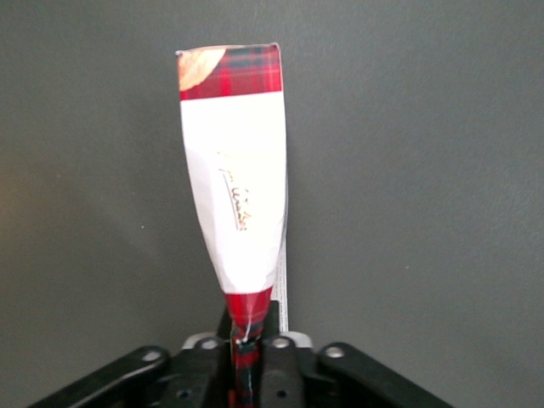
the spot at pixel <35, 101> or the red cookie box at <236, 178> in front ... red cookie box at <236, 178>
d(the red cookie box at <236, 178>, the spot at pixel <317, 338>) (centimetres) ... 13.9
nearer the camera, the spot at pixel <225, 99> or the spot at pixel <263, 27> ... spot at pixel <225, 99>
